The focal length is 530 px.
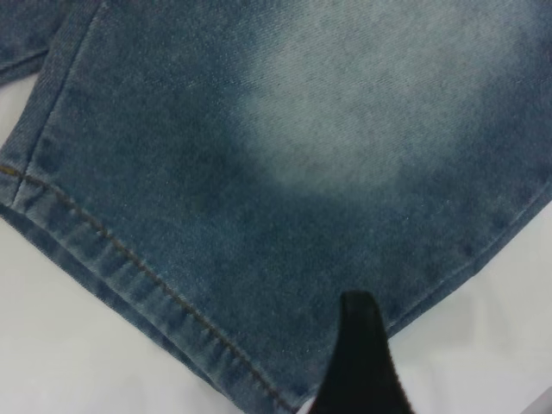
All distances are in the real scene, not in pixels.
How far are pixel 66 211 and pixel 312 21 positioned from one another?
0.481 feet

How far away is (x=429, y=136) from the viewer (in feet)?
0.85

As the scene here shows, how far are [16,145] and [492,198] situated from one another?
8.99 inches

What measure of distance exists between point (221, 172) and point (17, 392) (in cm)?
14.8

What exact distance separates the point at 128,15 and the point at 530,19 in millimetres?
186

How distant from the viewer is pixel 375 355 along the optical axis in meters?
0.10

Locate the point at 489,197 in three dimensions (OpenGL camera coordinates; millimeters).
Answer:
(103, 8, -265)

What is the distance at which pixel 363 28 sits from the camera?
250mm

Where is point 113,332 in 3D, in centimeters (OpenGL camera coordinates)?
(-8.4, -6.0, -26.6)

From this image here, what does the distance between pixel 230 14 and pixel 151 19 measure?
3.6 cm

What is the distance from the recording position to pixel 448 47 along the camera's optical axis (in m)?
0.25

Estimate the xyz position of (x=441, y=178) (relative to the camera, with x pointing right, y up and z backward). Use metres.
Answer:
(0.079, 0.017, -0.263)

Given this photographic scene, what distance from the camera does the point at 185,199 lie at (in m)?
0.26

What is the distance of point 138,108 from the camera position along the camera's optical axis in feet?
0.82

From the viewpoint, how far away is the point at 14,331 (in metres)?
0.26

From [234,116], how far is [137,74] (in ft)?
0.16

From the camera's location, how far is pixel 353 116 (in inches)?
10.07

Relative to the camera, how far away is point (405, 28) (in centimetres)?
25.1
